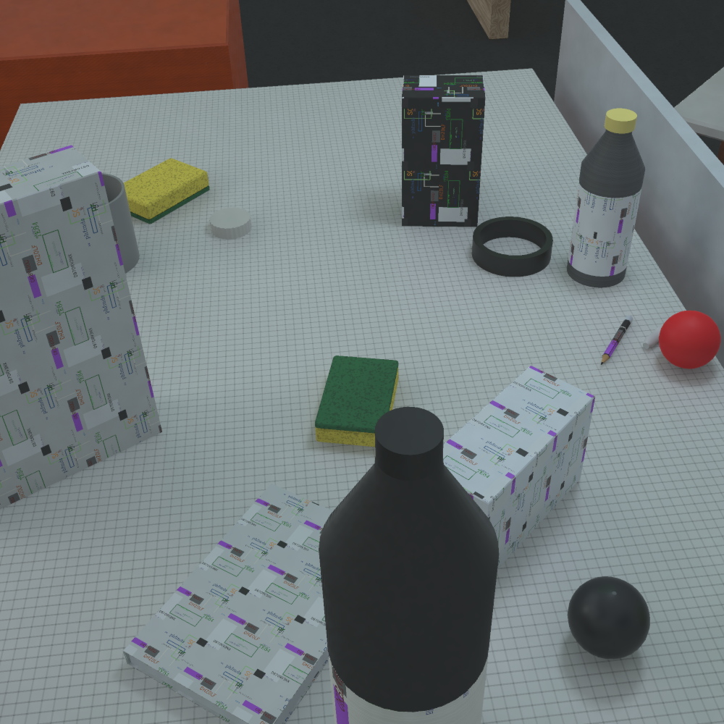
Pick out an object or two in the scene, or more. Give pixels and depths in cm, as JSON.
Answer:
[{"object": "pencil", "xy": [617, 339], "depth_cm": 92.2}]

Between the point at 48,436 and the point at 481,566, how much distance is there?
18.63 inches

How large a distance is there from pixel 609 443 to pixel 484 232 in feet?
1.129

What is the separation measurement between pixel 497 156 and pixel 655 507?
2.080 ft

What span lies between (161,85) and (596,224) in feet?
3.252

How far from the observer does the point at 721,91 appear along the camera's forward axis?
6.783 ft

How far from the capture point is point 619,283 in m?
1.009

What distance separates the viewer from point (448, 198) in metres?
1.083

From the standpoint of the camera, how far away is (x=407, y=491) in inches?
15.64

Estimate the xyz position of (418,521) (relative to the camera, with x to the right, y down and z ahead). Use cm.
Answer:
(2.5, 7.0, 40.2)

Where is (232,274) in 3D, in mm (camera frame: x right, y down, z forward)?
(-148, -101, 1044)

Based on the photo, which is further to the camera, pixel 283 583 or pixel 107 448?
pixel 107 448

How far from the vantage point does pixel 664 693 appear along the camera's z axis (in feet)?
2.073

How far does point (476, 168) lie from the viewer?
105.6cm

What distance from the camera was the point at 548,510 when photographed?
2.472ft

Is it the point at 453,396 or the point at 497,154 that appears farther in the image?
the point at 497,154

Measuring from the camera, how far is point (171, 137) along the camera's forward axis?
4.326ft

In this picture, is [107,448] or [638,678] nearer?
[638,678]
